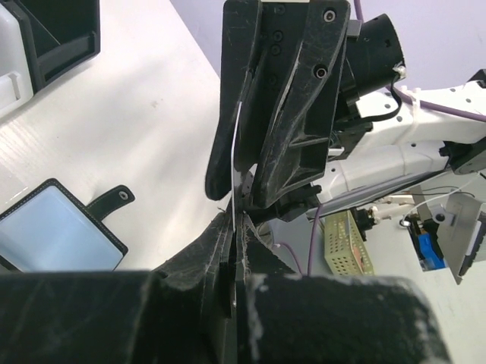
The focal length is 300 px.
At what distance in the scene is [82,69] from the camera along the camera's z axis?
35.5cm

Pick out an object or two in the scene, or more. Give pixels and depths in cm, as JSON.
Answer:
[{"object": "thin pale card", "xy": [233, 159], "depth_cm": 13.7}]

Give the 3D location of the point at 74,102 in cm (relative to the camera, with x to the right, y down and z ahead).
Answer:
(-19.2, -9.2, 32.9)

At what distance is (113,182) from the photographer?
33.6 cm

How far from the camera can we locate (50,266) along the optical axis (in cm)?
24.2

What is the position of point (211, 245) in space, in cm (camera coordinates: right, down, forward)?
(-1.1, 2.0, 9.7)

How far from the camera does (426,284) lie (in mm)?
2332

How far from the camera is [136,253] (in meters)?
0.328

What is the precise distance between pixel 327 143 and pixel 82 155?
0.851ft

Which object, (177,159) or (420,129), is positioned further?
(177,159)

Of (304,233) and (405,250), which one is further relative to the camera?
(405,250)

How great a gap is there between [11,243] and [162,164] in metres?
0.215

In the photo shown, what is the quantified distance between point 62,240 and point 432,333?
292 mm

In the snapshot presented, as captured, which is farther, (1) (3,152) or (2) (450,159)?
(2) (450,159)

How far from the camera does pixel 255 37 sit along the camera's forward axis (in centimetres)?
16.3

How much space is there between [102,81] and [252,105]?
0.975ft

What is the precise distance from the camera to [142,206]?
35.9cm

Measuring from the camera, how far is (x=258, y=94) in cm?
16.5
